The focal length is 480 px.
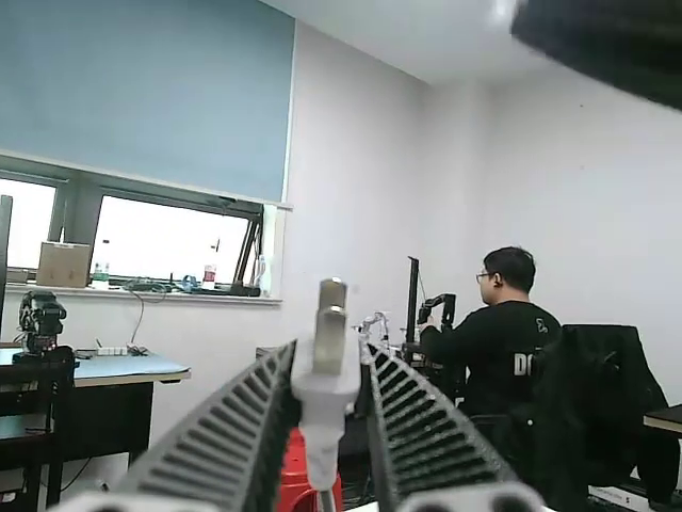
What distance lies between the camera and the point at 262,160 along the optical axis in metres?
2.27

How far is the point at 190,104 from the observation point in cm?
204.6

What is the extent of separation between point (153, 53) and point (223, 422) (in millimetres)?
2135

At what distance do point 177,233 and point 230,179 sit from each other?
332 millimetres

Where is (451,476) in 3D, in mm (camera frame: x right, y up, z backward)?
(22, -40, -87)

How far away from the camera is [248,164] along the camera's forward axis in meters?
2.22

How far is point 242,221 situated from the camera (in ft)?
7.68

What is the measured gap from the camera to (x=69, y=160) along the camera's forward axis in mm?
1752

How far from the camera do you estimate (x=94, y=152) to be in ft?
5.91

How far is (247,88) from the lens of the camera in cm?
222.3

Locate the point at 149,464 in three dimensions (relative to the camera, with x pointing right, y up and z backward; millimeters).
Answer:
(-32, -38, -86)

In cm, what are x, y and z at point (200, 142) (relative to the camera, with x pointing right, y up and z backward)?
(-55.0, 45.8, -207.3)

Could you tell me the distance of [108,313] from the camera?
6.362 ft

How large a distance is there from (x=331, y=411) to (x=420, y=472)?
31 millimetres

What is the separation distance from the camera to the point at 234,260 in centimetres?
232.0
